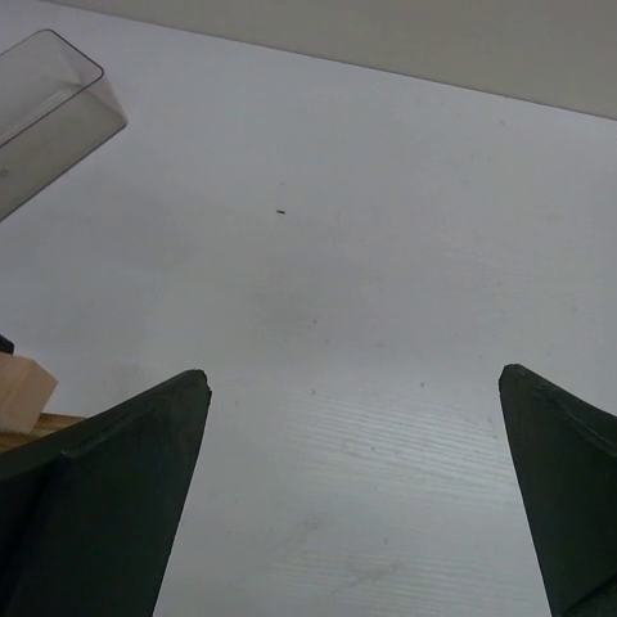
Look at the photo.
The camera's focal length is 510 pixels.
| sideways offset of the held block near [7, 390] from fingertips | 16.8 cm to the left |
